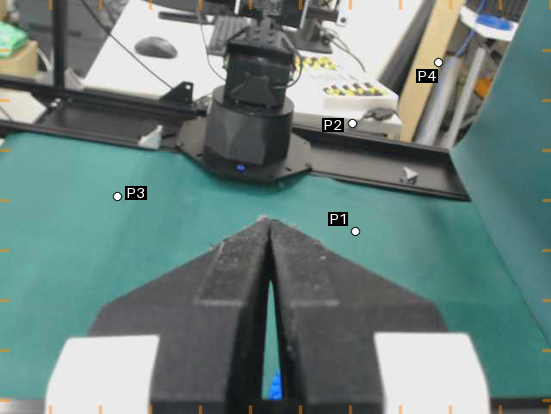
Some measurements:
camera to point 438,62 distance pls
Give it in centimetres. 261.0
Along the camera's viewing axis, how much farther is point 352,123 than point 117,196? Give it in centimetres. 46.0
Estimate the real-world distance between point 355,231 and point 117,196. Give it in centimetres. 30.3
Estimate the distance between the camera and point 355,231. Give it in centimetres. 72.2
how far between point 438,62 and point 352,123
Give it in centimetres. 167.2
